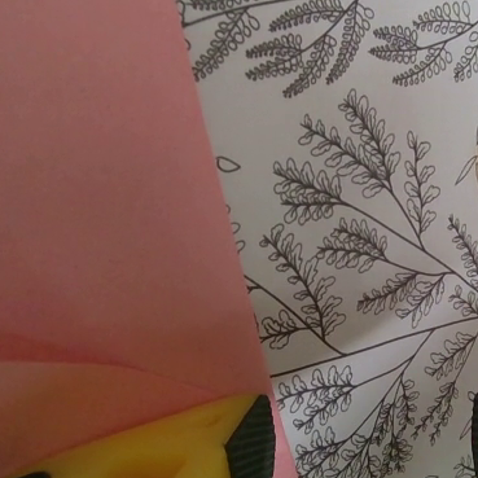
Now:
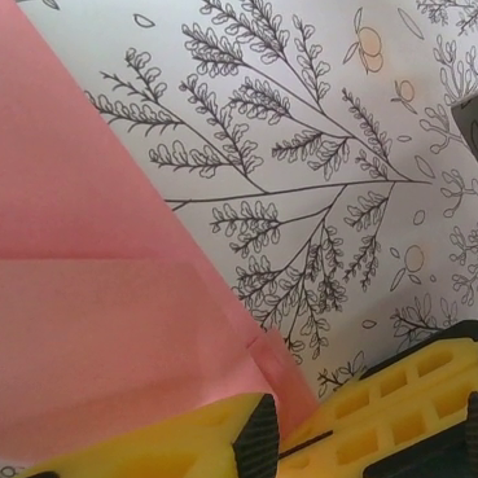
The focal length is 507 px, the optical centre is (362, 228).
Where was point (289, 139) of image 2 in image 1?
[379, 286]
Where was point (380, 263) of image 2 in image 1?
[454, 411]
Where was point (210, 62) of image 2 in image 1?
[301, 206]
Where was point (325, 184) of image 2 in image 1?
[411, 333]
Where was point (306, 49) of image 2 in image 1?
[416, 173]
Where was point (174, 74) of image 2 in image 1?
[255, 227]
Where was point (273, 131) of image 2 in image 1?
[363, 280]
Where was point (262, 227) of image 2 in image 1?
[332, 395]
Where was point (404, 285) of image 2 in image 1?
hidden
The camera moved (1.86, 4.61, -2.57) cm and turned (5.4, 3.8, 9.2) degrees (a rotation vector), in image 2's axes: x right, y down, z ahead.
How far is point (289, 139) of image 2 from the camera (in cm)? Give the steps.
In image 1: (379, 286)
Lens distortion: small
Corrected for the turn = (379, 286) rotated by (-5.4, -3.8, -9.2) degrees = (359, 334)
Disparity in y = 334 - 139 = 195 px
Pixels from centre = 334 - 228 = 106 px
Depth = (focal length * move down - pixels from centre * move ahead) / disparity = (507 * 4.61 - 106 * (-2.57)) / 195 = (2337.27 - (-272.42)) / 195 = 2609.69 / 195 = 13.4 cm
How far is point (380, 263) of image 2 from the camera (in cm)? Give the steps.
In image 1: (454, 411)
Lens distortion: small
Corrected for the turn = (454, 411) rotated by (-5.4, -3.8, -9.2) degrees = (455, 449)
Disparity in y = 449 - 263 = 186 px
Pixels from centre = 449 - 228 = 221 px
Depth = (focal length * move down - pixels from centre * move ahead) / disparity = (507 * 4.61 - 221 * (-2.57)) / 186 = (2337.27 - (-567.97)) / 186 = 2905.24 / 186 = 15.6 cm
